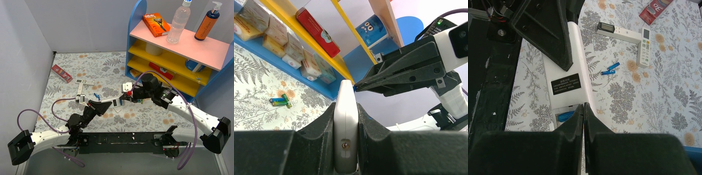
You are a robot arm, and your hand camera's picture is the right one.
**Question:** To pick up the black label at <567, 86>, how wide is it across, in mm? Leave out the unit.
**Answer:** 17

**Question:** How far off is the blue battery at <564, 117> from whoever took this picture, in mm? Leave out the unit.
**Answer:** 160

